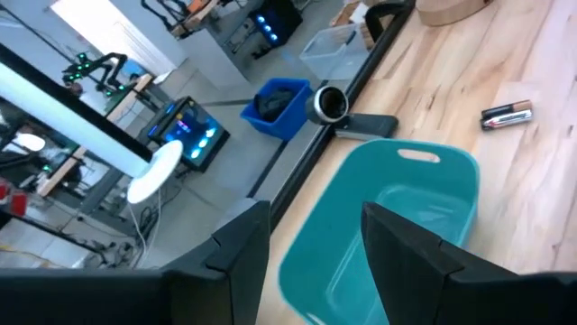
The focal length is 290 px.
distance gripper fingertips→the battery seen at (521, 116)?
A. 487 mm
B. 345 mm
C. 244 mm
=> B. 345 mm
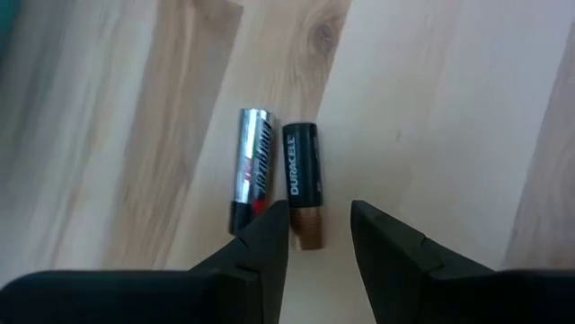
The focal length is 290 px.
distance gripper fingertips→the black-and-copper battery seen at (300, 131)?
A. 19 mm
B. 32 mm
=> B. 32 mm
